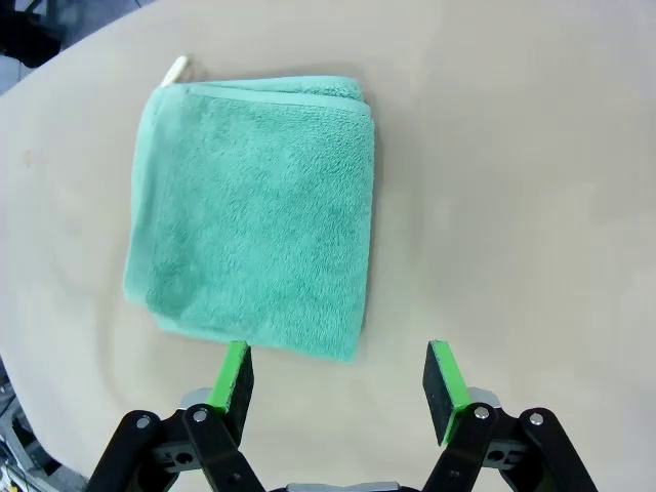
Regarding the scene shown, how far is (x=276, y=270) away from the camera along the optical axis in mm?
236

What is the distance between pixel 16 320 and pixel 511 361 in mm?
606

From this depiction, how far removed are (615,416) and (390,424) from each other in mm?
198

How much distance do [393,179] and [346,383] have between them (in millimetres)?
155

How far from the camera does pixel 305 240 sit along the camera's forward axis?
22.9cm

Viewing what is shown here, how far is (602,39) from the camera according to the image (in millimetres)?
168

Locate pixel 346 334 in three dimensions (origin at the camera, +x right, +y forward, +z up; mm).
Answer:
(11, 239, -52)

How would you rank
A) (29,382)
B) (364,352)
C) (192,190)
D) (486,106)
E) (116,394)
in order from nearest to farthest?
(486,106)
(192,190)
(364,352)
(116,394)
(29,382)

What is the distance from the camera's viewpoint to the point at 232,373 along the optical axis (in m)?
0.118

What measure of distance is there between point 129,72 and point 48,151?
14.2 cm

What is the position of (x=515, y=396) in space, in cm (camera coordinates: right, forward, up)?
(13.9, 24.2, -10.6)

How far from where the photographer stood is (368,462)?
28.9 centimetres

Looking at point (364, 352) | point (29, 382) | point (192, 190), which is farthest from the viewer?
point (29, 382)

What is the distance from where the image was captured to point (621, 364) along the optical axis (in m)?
0.214

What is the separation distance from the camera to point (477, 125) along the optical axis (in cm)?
20.7

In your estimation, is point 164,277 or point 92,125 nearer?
point 164,277

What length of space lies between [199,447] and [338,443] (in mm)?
240

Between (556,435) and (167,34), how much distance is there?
1.096 ft

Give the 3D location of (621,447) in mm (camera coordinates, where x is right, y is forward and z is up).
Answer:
(264, 226, -175)

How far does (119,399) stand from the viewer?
0.359 meters

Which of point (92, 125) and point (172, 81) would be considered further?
point (92, 125)

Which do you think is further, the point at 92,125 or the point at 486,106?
the point at 92,125

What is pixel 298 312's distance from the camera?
9.35 inches
